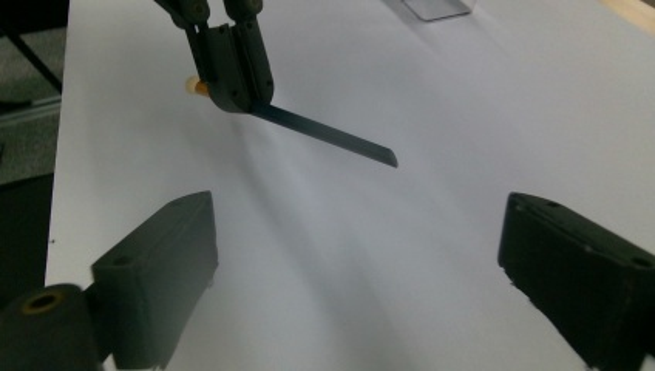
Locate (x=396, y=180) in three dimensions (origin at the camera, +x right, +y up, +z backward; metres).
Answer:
(0.044, 0.003, -0.212)

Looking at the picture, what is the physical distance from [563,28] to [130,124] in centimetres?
38.0

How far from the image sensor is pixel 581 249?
0.218 ft

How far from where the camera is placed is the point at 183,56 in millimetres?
276

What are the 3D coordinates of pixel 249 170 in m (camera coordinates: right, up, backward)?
(-0.049, 0.009, -0.214)

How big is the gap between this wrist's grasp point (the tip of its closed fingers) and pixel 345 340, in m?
0.082

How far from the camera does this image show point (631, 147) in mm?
230

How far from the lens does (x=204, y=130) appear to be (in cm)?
23.2

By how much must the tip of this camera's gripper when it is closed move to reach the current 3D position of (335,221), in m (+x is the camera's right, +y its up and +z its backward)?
(-0.004, -0.015, -0.083)

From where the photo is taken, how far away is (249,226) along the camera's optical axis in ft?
0.631

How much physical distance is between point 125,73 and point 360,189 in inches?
8.19

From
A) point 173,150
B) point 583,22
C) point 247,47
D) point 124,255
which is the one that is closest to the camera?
point 124,255

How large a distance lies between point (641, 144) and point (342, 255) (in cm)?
22.6

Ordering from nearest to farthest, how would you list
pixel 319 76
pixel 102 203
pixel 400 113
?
pixel 102 203, pixel 400 113, pixel 319 76

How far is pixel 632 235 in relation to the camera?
0.631 feet

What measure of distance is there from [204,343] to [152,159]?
122mm

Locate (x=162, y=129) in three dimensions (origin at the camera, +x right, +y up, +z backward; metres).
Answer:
(-0.113, 0.039, -0.232)

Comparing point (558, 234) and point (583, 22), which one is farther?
point (583, 22)

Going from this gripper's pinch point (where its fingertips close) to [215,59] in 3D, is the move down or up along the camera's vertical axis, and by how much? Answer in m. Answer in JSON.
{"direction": "up", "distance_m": 0.061}

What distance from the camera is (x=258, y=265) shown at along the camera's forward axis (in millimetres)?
180

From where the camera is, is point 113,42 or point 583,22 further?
point 583,22

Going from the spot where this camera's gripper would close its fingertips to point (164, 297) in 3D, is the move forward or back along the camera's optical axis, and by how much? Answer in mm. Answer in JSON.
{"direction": "back", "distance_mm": 44}

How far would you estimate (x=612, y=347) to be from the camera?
0.204 feet

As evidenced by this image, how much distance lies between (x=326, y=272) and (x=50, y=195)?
30.1cm

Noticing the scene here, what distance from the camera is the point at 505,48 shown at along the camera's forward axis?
0.956 feet

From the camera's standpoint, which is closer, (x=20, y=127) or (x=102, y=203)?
(x=102, y=203)

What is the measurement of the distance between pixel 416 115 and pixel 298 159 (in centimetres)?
9.4
